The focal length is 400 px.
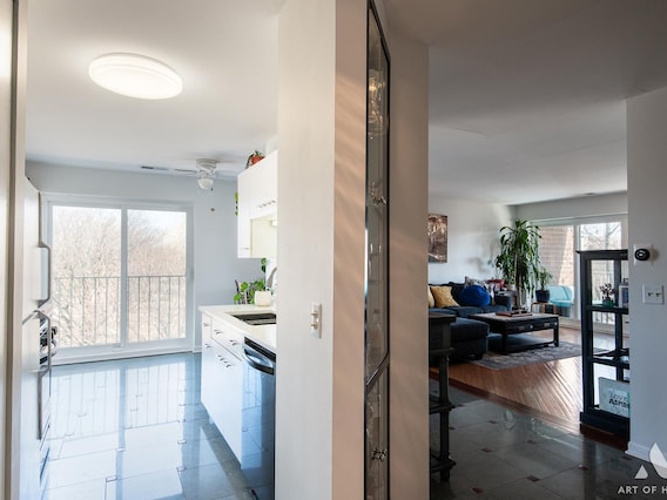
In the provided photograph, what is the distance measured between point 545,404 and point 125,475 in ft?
11.5

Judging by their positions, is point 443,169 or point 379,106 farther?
point 443,169

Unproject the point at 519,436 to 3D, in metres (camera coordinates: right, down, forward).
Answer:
(1.41, 1.41, 3.03)

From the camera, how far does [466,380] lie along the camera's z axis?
4398 mm

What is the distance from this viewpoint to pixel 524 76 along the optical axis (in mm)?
2507

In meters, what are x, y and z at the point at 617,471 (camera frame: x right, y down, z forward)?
(1.78, 1.39, 2.52)

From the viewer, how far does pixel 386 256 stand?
1859mm

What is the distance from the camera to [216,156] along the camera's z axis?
4.55 m

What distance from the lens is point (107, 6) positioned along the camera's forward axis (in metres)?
1.81

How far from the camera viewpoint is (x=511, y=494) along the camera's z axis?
226 centimetres

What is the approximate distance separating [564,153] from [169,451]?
4.70 m

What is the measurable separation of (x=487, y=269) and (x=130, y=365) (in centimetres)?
688

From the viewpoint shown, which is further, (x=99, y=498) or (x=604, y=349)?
(x=604, y=349)

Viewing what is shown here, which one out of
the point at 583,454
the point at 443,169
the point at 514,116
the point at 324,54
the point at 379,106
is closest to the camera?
the point at 324,54

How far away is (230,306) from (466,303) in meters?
4.54

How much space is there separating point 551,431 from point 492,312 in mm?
3679

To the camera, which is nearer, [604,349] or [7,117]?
[7,117]

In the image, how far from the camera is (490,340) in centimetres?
579

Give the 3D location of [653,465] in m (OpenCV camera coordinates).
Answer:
(2.06, 1.39, 2.59)

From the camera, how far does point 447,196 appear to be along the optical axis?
7.62m

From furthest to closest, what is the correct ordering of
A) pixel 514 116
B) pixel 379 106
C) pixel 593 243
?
pixel 593 243 > pixel 514 116 > pixel 379 106

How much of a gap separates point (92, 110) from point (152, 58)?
3.92ft

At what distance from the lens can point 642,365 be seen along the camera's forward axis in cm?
267
